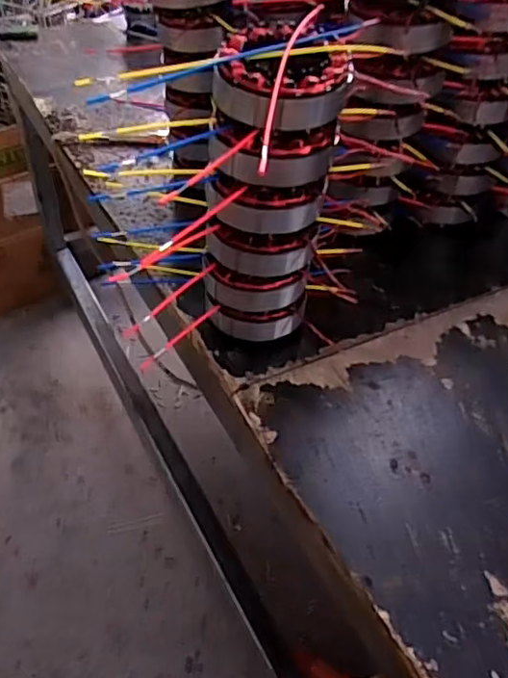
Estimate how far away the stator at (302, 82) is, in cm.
39.7
